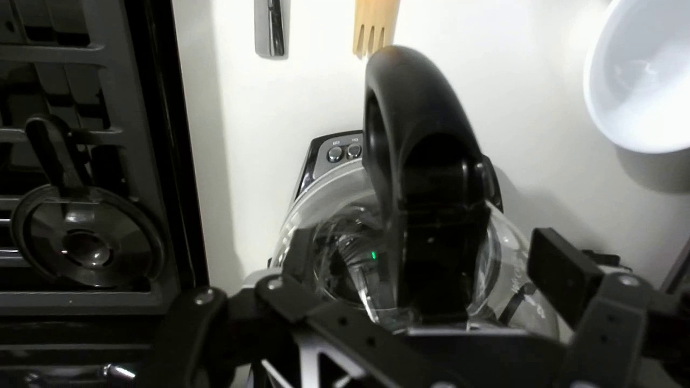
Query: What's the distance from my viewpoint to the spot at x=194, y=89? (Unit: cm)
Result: ~28.1 cm
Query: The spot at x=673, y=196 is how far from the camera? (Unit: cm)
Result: ~32.7 cm
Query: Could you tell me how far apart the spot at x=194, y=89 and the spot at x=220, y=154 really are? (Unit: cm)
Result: ~5.1 cm
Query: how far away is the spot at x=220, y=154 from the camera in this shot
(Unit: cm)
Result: ~30.5 cm
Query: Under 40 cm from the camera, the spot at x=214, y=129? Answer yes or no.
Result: yes
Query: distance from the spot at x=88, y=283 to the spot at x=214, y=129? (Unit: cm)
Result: ~15.6 cm
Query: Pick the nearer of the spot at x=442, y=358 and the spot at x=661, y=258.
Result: the spot at x=442, y=358
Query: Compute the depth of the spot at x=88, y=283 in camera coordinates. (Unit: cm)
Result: ~30.8 cm
